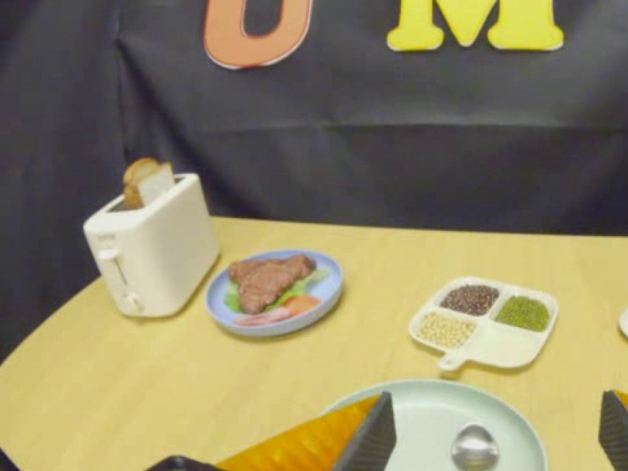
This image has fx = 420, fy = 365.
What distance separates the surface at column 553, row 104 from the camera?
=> 676 mm.
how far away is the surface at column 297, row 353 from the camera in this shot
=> 481 mm.
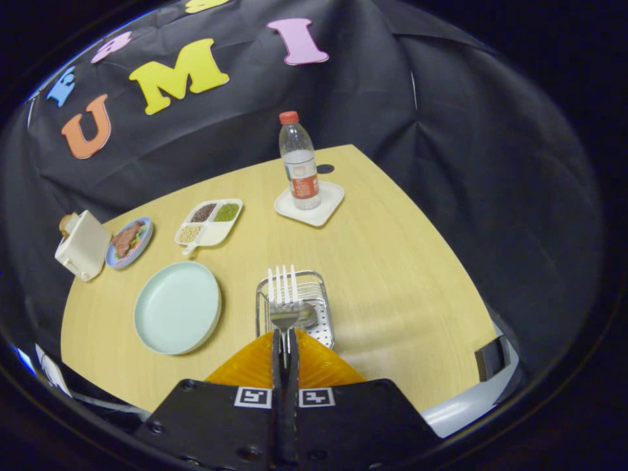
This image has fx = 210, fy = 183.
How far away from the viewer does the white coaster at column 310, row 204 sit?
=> 427 mm.
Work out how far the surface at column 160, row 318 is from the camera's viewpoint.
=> 274 mm.
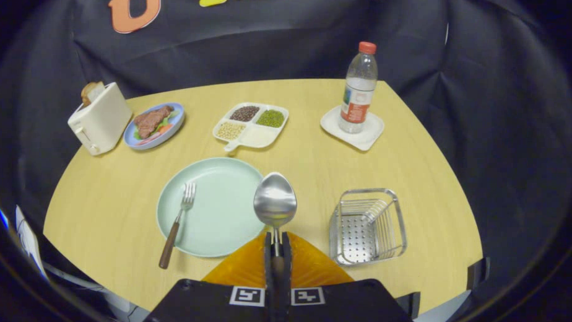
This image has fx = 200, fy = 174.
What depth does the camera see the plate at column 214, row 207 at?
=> 311 mm.
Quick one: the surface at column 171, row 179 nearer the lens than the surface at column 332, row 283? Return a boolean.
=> False
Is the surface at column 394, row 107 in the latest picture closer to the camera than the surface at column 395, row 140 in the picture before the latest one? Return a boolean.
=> True
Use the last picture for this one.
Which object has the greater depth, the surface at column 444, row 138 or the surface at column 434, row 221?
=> The surface at column 444, row 138.
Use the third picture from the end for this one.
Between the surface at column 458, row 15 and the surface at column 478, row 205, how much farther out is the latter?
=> 144 mm.
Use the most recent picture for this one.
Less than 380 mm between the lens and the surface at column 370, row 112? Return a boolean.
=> False
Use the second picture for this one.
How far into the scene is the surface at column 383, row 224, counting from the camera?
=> 393 mm.
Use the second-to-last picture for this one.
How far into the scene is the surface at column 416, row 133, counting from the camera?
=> 745 mm.
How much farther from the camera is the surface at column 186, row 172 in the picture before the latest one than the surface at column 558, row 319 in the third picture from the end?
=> 290 mm.
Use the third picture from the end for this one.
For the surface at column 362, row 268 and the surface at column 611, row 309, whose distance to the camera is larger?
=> The surface at column 362, row 268.
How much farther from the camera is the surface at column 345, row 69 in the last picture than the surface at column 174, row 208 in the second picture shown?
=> 182 mm.
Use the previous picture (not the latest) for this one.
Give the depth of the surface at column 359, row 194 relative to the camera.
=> 471 mm.
